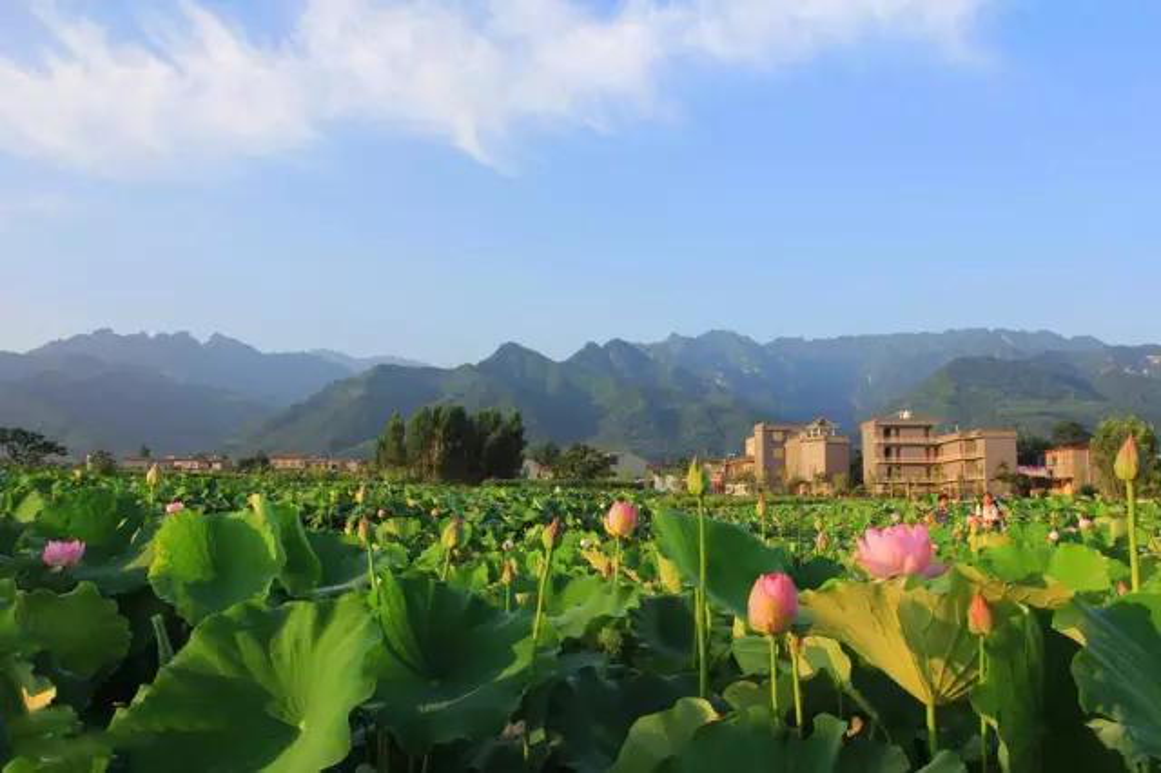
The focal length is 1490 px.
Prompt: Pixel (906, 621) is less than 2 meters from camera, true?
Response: no

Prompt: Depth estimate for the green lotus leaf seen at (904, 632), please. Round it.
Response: approximately 3.6 meters

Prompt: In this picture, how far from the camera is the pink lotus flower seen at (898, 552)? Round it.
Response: approximately 3.6 meters

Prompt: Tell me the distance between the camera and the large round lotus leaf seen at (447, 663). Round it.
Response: approximately 3.6 meters

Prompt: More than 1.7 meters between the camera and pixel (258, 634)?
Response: yes

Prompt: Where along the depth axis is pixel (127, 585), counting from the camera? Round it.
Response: approximately 3.7 meters

